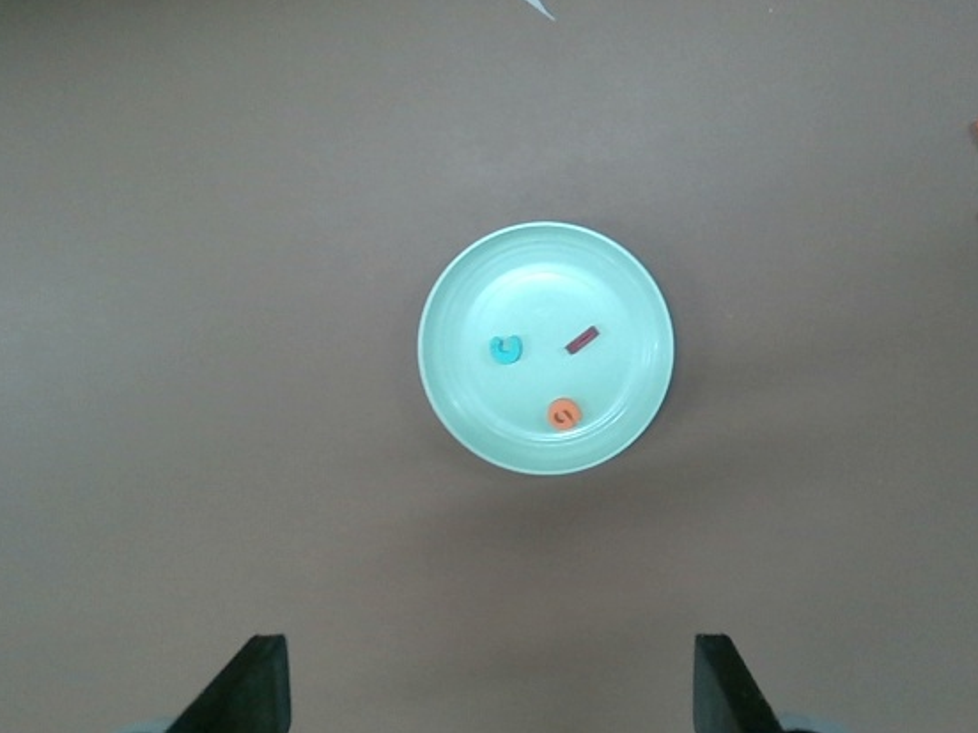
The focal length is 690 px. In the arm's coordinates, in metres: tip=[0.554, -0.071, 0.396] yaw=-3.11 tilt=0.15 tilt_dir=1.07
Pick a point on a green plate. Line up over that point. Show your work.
Green plate: pixel (541, 284)
Spot straight below the gripper: (561, 360)
Error right in the image ≈ -0.016 m
Error up in the image ≈ 0.060 m
Image right, in the arm's axes = (cos(yaw), sin(yaw)) = (cos(-3.11), sin(-3.11)) = (-1.000, -0.032)
Image up, in the arm's axes = (-sin(yaw), cos(yaw)) = (0.032, -1.000)
Move = error right · image right + error up · image up = -0.016 · (-1.000, -0.032) + 0.060 · (0.032, -1.000) = (0.018, -0.059) m
Goal = tip + move = (0.554, -0.071) + (0.018, -0.059) = (0.572, -0.130) m
Length of the move = √(0.018² + (-0.059)²) = 0.062 m
Lined up before the move (within 0.02 m)? 0.062 ≥ 0.02, so no
